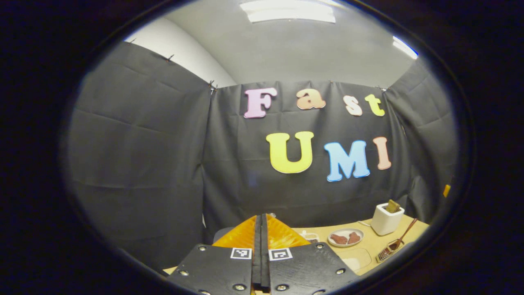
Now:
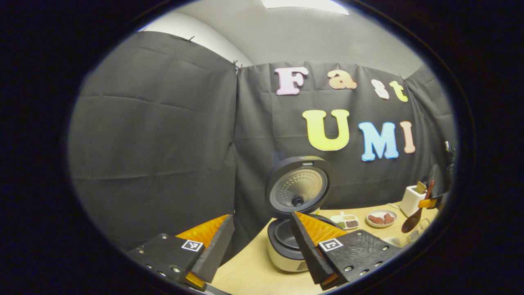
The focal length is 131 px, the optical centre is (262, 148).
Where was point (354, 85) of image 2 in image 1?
[323, 104]
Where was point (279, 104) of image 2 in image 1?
[245, 127]
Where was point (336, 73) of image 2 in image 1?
[305, 92]
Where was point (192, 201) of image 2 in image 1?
[163, 214]
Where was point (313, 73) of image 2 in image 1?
[282, 94]
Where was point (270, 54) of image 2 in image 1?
[252, 72]
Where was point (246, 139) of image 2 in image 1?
[213, 160]
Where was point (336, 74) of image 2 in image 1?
[305, 94]
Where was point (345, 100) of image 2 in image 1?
[312, 121]
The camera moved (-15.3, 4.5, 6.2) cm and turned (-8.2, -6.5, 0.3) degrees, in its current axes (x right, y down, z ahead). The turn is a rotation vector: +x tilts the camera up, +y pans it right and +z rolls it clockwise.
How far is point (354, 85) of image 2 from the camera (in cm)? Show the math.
Match in image 1: (323, 104)
Lens distortion: too large to triangulate
Depth by eye ≈ 78.7 cm
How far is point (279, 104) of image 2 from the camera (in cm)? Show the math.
Match in image 1: (245, 127)
Lens distortion: too large to triangulate
Depth by eye ≈ 95.7 cm
